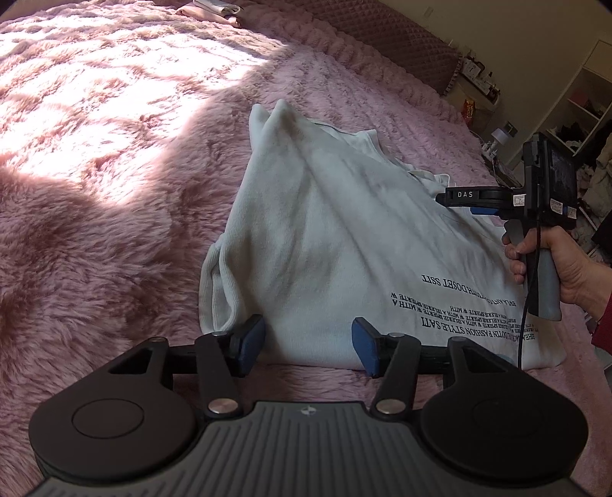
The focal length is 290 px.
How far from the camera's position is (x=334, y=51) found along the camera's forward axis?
1.177 metres

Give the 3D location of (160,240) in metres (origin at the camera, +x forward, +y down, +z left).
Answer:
(0.147, -0.009, 0.082)

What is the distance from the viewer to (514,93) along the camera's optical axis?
1.711 metres

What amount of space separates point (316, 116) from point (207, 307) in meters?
0.358

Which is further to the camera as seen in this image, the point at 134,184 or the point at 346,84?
the point at 346,84

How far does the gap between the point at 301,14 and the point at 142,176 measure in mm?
1785

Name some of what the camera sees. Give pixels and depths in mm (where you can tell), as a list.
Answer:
- white sweatshirt [337,244]
- pink fluffy blanket [114,190]: 147 mm

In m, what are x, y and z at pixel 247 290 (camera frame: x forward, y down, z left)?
(0.152, 0.019, 0.032)

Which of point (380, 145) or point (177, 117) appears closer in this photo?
point (177, 117)

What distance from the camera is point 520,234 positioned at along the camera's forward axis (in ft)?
0.881

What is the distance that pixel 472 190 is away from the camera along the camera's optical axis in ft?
0.977

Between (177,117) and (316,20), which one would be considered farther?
(316,20)

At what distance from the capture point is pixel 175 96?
25.1cm

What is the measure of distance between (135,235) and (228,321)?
2.83 inches

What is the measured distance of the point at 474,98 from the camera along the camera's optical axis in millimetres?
1611

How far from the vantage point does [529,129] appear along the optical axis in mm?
1922

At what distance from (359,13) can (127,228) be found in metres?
2.004

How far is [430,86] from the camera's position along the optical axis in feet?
5.250
